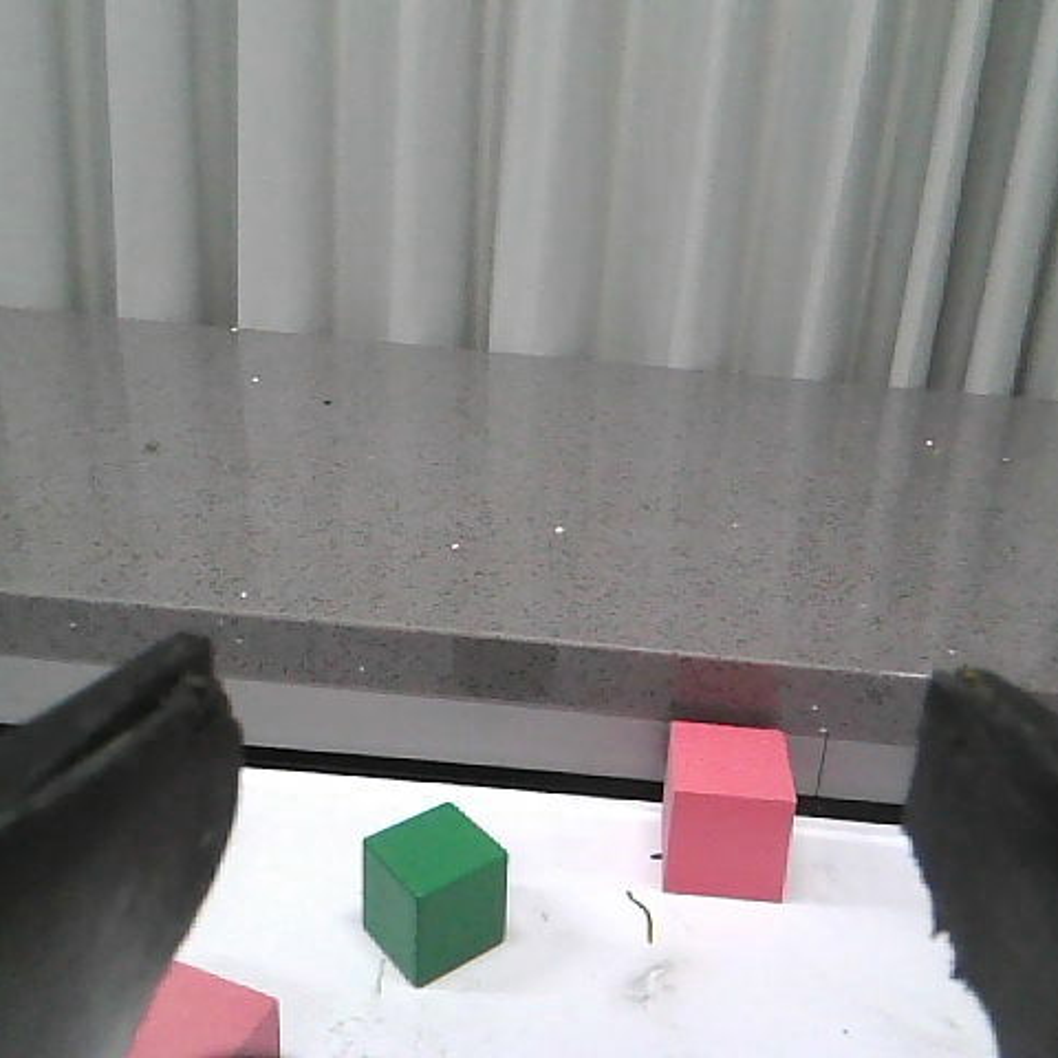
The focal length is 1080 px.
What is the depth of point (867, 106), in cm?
107.2
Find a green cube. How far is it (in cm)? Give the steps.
Location: (437, 889)
Endpoints: (401, 821), (470, 959)
Apparent size = √((470 − 401)² + (959 − 821)²) = 154 px
Physical size ≈ 6.7 cm
Depth = focal length × physical size / apparent size = 1080 × 6.7 / 154 = 47.0 cm
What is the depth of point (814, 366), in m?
1.164
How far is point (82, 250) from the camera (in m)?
1.202
